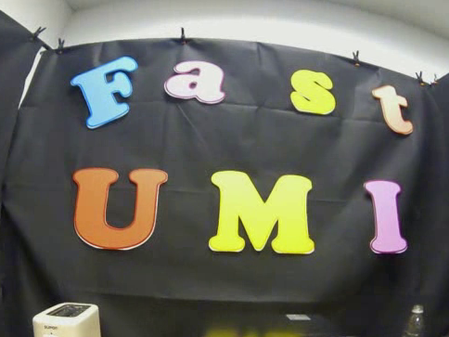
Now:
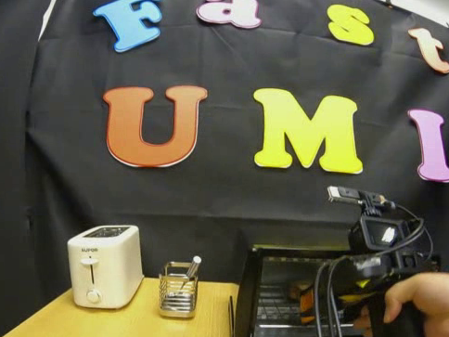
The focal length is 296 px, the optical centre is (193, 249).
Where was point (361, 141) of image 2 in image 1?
[314, 220]
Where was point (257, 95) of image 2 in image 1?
[214, 178]
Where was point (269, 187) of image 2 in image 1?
[222, 271]
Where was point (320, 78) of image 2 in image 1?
[277, 156]
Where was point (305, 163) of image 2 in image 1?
[257, 247]
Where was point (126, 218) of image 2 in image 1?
[89, 296]
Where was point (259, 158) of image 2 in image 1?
[213, 243]
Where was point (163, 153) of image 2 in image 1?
[124, 237]
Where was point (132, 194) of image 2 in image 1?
[95, 274]
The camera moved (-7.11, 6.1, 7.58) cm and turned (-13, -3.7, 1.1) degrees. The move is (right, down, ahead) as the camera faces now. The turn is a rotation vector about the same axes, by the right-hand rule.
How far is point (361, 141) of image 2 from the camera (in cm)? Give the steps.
Same point in image 1: (314, 220)
Lens distortion: too large to triangulate
Estimated depth ≈ 74.6 cm
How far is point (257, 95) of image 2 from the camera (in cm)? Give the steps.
Same point in image 1: (214, 178)
Lens distortion: too large to triangulate
Estimated depth ≈ 75.9 cm
